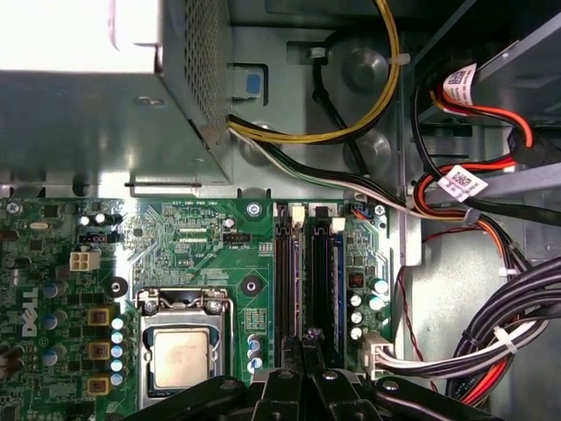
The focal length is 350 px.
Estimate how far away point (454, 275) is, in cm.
22.1
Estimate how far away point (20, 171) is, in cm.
16.0
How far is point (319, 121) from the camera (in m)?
0.214
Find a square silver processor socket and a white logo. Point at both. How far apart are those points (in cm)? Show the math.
Square silver processor socket: pixel (180, 350), depth ≈ 18.8 cm
White logo: pixel (30, 315), depth ≈ 19.0 cm
Offset across the image ≈ 8.6 cm
Depth offset = 19.0 - 18.8 = 0.2 cm
Total distance = √(offset across the image² + depth offset²) = √(8.6² + 0.2²) = 8.6 cm
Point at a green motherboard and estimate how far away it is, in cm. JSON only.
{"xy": [100, 274], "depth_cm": 19.3}
